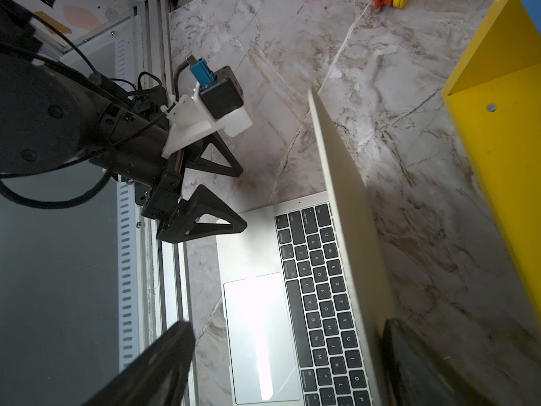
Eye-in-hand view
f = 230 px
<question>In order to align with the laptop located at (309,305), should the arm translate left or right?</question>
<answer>Right</answer>
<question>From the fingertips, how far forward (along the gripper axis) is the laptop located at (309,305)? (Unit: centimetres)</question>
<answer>13.8 centimetres</answer>
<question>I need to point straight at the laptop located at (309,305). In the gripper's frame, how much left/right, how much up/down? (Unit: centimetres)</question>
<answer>Right by 2.4 centimetres; down by 14.6 centimetres</answer>
